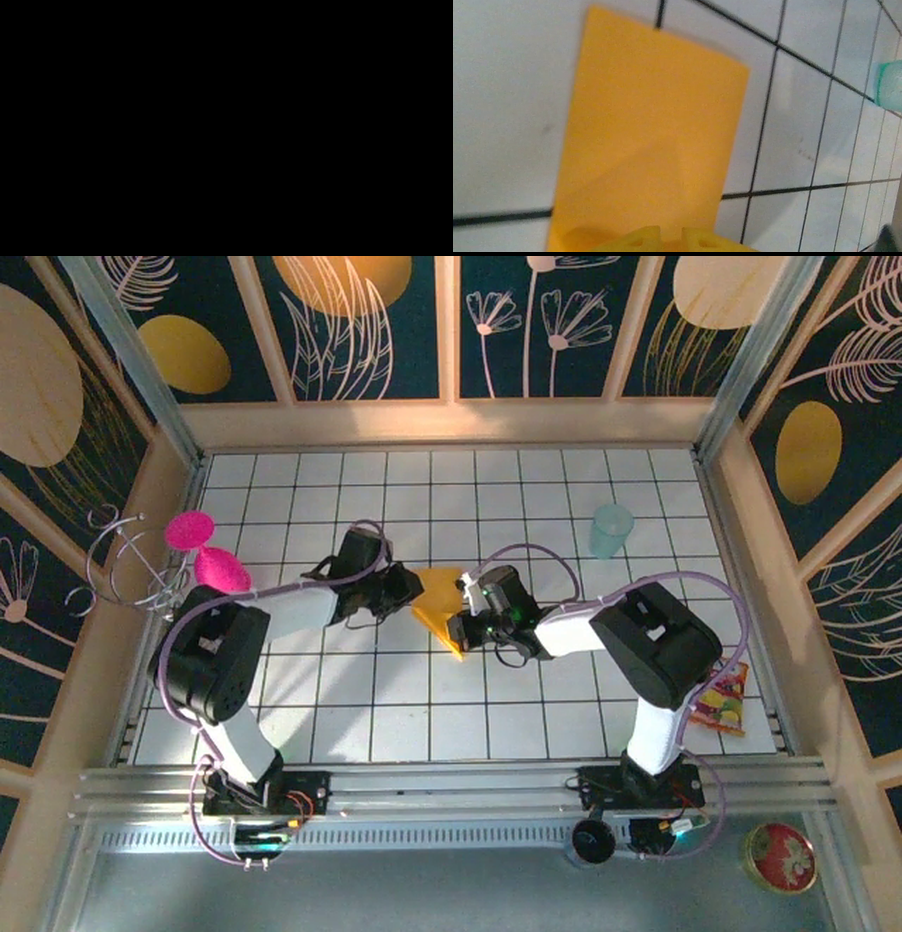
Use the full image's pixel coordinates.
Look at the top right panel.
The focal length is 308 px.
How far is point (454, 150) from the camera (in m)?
0.09
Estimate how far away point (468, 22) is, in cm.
8.8
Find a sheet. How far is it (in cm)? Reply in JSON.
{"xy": [652, 136], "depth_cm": 14.0}
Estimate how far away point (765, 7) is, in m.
0.18
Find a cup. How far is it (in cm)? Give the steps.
Location: (897, 84)
Edge pixels: (893, 60), (893, 111)
Span in pixels = 111 - 60 = 51 px
Real span ~ 5.8 cm
Distance = focal length * real span / span in pixels = 308 * 5.8 / 51 = 35.0 cm
